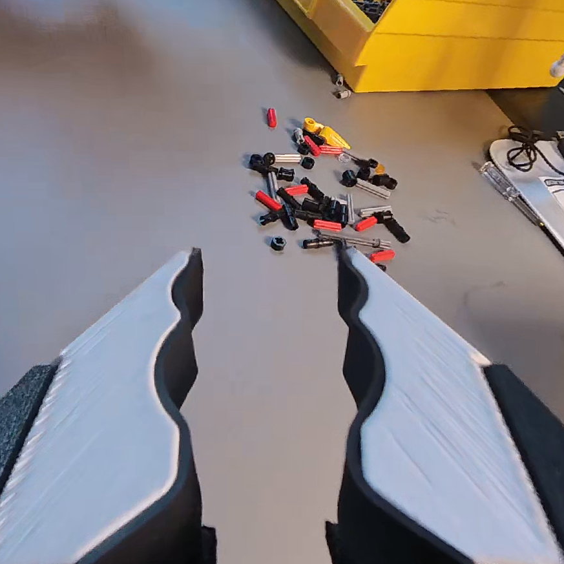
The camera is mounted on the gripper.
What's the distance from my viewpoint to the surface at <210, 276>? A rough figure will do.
25 cm or so.
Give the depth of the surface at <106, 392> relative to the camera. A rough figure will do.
Estimated at 9 cm.
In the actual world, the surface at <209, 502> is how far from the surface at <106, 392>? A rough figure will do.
Straight line: 11 cm.
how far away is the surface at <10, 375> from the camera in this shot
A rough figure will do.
19 cm, roughly.
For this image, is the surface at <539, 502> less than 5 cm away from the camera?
no
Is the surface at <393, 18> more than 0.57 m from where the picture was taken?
no
